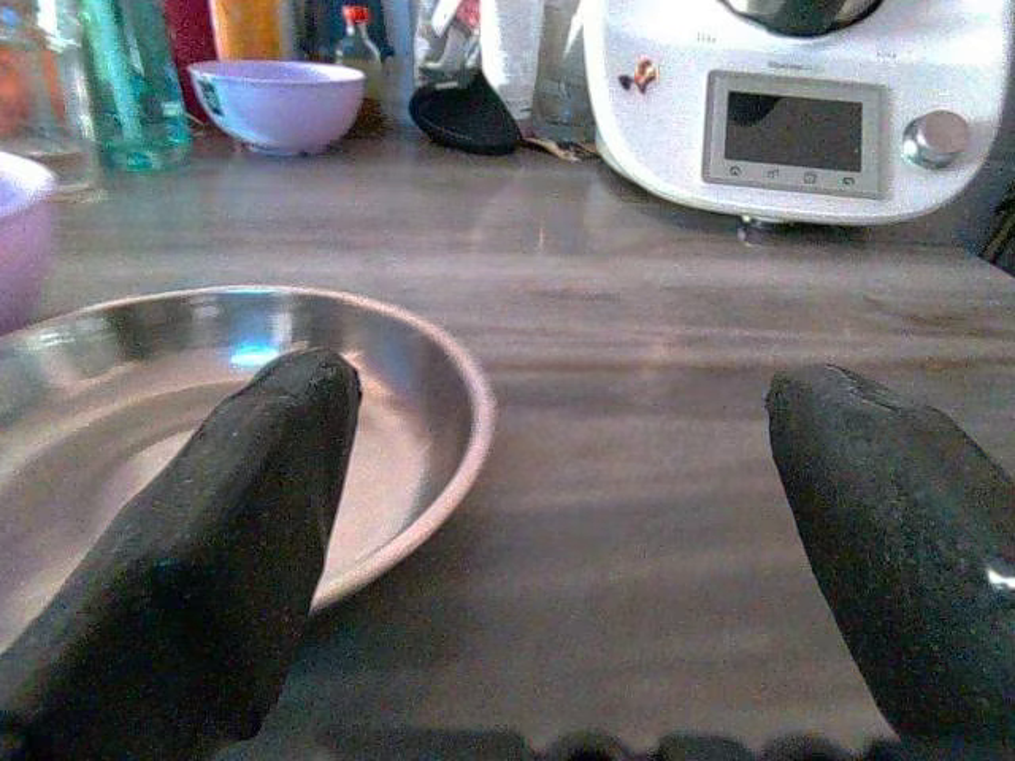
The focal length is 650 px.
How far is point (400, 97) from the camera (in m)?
0.63
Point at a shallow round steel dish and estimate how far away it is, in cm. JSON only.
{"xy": [107, 384], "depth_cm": 20.3}
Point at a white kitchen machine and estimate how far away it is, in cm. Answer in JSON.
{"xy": [830, 111], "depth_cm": 42.6}
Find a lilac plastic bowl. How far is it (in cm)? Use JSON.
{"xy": [262, 95], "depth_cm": 48.2}
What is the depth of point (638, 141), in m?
0.43
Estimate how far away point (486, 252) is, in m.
0.37
